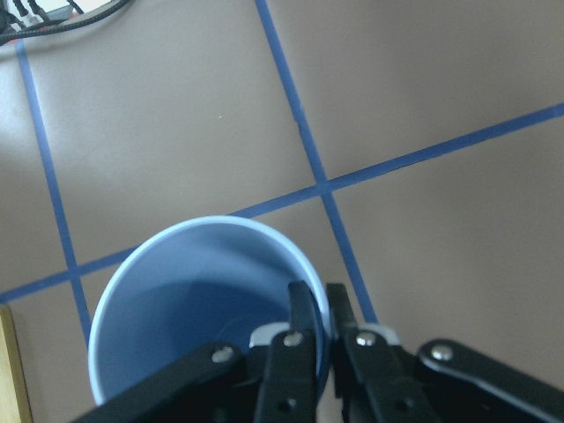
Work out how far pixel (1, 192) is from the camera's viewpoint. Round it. about 15 inches
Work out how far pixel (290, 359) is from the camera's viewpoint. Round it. about 4 inches
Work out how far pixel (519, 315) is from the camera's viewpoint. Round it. about 12 inches
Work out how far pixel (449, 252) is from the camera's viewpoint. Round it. about 13 inches
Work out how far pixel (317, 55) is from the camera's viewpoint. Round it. about 14 inches
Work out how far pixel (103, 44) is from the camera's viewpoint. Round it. about 15 inches
